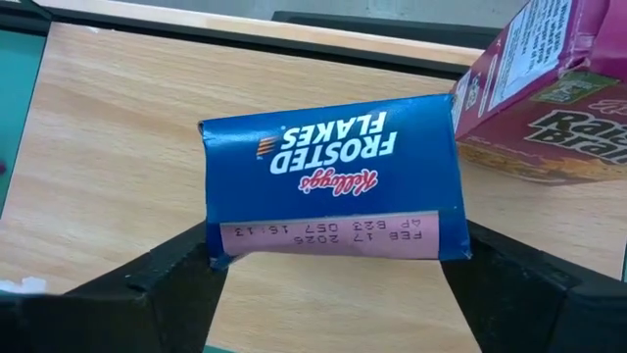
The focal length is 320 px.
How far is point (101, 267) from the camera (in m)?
0.22
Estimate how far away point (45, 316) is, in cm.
3.9
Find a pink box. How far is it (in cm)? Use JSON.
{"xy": [549, 98], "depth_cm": 9.4}
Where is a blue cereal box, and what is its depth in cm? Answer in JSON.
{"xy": [330, 186], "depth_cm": 7.1}
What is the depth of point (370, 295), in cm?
20.0
